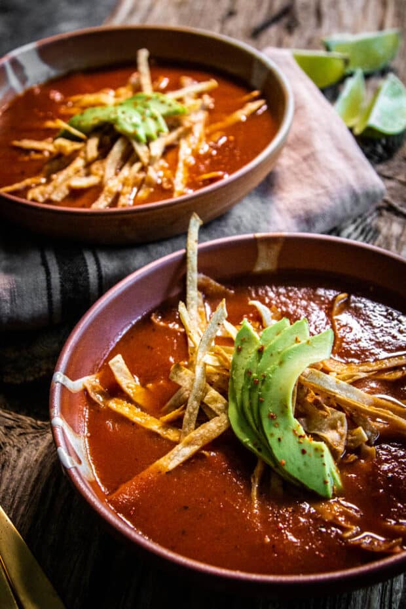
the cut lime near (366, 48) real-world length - 51 mm.
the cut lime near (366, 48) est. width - 29 mm.
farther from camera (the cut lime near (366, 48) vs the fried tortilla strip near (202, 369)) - The cut lime.
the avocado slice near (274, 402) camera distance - 379 mm.
